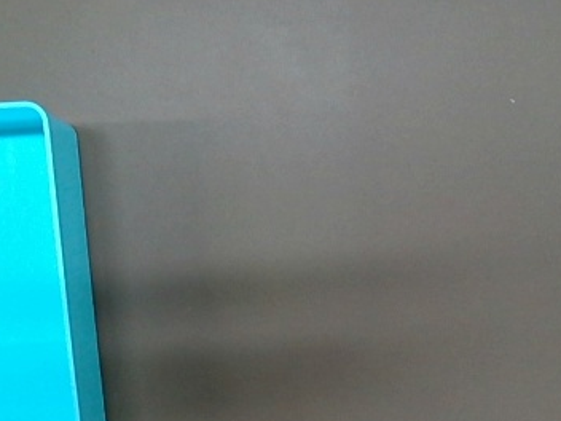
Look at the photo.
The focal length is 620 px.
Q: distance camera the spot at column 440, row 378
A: That's 55.5 centimetres.
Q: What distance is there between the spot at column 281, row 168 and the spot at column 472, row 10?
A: About 20.3 centimetres.
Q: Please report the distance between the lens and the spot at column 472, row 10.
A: It's roughly 52.3 centimetres from the lens.
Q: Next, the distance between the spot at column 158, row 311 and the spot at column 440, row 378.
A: 26.0 centimetres
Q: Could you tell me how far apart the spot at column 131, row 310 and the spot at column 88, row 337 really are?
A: roughly 5.1 centimetres
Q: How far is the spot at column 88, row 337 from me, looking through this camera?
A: It's 49.2 centimetres away.
